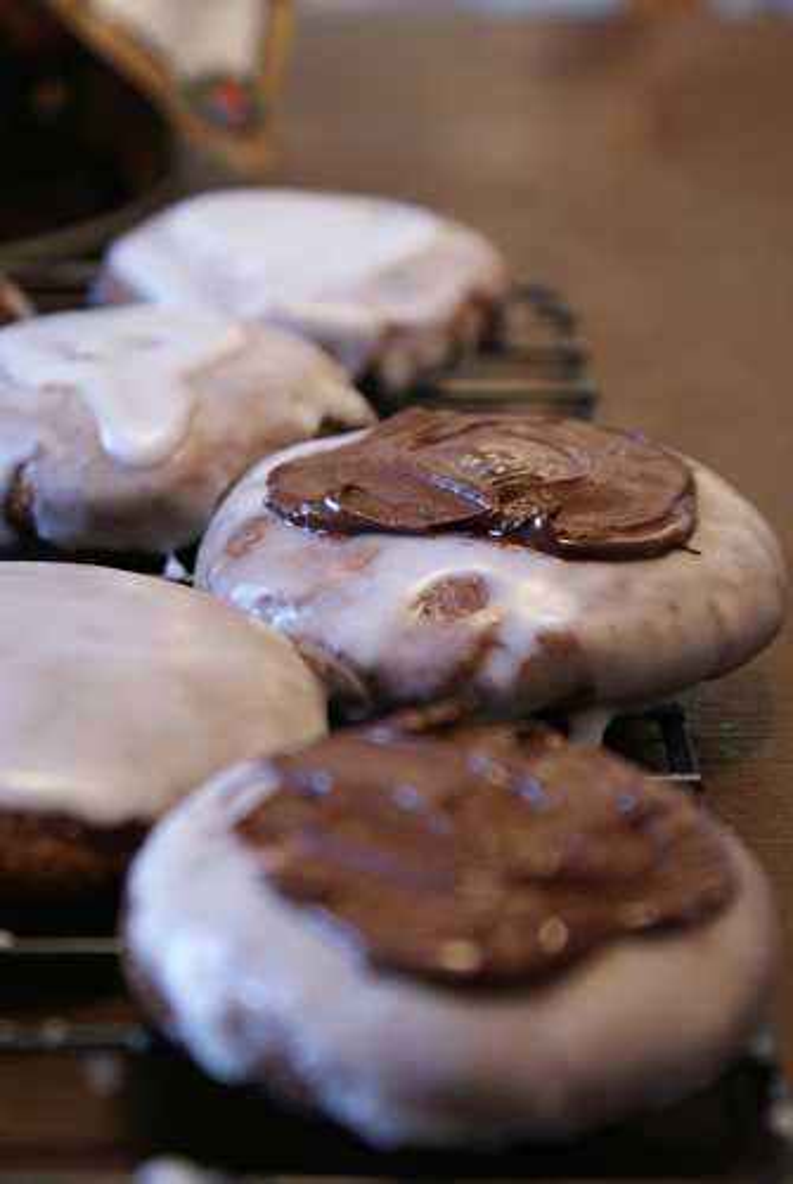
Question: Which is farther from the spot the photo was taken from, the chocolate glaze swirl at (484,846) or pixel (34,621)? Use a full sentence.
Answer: Of the two, the chocolate glaze swirl at (484,846) and pixel (34,621), the farther is pixel (34,621).

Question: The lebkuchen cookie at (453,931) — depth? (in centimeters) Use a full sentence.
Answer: The depth of the lebkuchen cookie at (453,931) is 30.2 cm.

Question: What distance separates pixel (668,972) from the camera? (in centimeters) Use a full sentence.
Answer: From the lens, pixel (668,972) is about 30.5 cm away.

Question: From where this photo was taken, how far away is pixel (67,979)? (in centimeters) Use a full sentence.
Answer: In this image, the depth of pixel (67,979) is roughly 34.6 cm.

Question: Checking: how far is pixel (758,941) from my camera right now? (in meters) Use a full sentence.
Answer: Pixel (758,941) is at a depth of 0.314 m.

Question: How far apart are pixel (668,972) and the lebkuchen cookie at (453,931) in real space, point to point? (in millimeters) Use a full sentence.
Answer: The direct distance between pixel (668,972) and the lebkuchen cookie at (453,931) works out to 25 mm.

